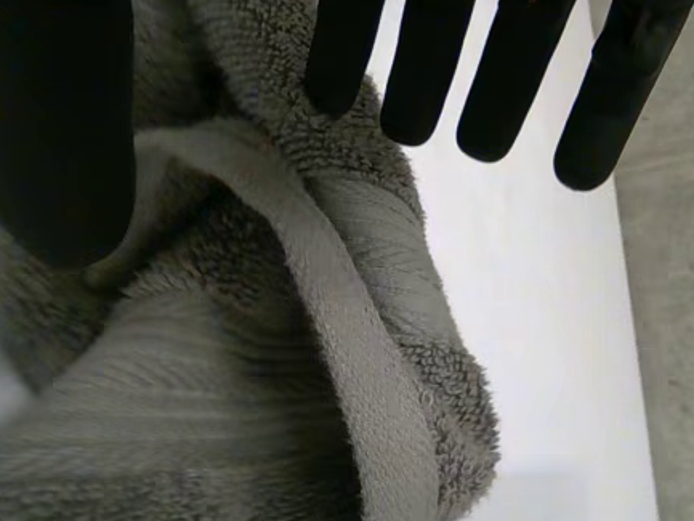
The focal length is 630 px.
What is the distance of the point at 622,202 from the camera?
615mm

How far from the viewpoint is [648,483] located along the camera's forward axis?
0.531 m

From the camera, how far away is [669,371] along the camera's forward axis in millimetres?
553

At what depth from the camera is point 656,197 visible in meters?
0.596

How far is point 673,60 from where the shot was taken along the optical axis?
61.5 centimetres

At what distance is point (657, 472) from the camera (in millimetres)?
540

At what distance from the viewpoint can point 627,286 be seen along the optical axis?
58.8 centimetres
